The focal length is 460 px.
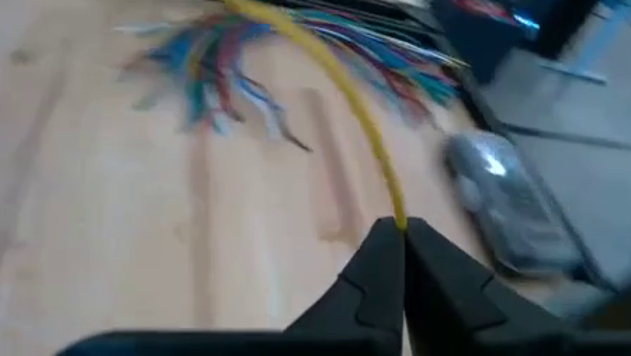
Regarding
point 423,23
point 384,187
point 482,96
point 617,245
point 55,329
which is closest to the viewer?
point 55,329

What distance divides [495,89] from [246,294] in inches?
90.83

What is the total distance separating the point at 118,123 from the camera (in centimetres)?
34.0

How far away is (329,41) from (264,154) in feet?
0.681

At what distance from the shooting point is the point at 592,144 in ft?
7.333

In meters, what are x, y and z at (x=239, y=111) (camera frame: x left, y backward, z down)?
(0.062, -0.386, -0.055)

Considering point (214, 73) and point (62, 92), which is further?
point (214, 73)

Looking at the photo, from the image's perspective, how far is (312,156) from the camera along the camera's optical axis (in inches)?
14.95

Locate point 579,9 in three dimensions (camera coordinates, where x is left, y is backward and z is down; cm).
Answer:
(-161.5, -260.4, -103.1)

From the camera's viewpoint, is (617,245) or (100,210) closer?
(100,210)

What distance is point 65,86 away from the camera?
347mm

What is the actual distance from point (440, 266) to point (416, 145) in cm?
37.2

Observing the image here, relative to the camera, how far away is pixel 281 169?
1.176 feet

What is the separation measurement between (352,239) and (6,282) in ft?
0.661

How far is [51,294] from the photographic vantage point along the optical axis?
0.811ft

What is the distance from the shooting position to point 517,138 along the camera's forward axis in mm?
2035

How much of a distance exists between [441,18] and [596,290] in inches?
68.56

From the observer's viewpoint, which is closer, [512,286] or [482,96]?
[512,286]

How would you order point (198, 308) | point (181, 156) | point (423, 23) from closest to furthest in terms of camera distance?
point (198, 308), point (181, 156), point (423, 23)

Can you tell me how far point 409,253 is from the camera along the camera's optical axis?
8.3cm

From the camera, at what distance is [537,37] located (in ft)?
9.042

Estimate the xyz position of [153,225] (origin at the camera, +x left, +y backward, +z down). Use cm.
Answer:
(9.8, -29.2, 2.9)

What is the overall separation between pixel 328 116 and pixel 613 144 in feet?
8.193
